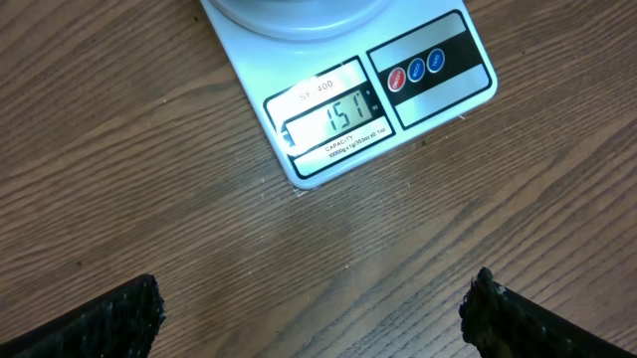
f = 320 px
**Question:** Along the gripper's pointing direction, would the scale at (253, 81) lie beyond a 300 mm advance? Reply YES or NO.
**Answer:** NO

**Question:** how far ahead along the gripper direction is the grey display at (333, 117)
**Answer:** 13.0 cm

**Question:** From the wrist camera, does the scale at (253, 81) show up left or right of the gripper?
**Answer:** left

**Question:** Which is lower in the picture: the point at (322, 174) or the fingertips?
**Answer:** the fingertips

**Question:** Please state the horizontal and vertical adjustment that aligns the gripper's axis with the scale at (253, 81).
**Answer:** 4.1 cm left, 3.9 cm up

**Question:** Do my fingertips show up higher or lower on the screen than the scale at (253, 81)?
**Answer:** lower

